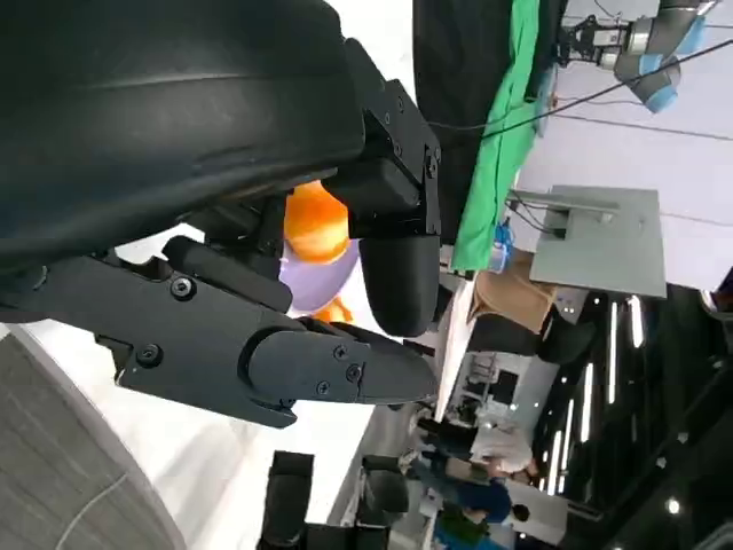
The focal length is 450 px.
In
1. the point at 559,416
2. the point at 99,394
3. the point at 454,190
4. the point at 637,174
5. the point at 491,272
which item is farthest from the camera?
the point at 559,416

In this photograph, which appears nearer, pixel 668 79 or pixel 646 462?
pixel 668 79

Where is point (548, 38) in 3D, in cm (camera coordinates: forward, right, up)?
(106.3, 41.8, 57.0)

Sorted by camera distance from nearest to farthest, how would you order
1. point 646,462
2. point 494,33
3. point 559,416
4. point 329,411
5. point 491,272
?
point 329,411, point 494,33, point 491,272, point 646,462, point 559,416

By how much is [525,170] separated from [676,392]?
3.242 m

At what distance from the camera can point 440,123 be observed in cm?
83.1

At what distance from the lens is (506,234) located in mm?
1413

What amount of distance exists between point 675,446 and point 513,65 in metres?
4.638

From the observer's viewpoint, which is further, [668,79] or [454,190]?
[668,79]

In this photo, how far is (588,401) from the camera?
5233 mm

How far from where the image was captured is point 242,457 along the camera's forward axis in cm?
37.3

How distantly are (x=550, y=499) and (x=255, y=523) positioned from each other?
5547mm

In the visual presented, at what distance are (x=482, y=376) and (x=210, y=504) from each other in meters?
5.374

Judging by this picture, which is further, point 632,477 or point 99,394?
point 632,477

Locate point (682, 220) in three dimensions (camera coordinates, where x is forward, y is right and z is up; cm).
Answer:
(213.4, 148.0, 27.0)

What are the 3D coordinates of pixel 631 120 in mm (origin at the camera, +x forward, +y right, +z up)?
(1990, 1155, 698)

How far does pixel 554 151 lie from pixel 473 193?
1.555 m

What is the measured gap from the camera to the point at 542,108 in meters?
1.385

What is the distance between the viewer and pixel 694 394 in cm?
405.9

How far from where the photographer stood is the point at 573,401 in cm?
537.4

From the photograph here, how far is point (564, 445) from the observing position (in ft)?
17.382

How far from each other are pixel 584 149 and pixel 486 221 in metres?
1.516

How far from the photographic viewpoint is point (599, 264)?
130.4cm
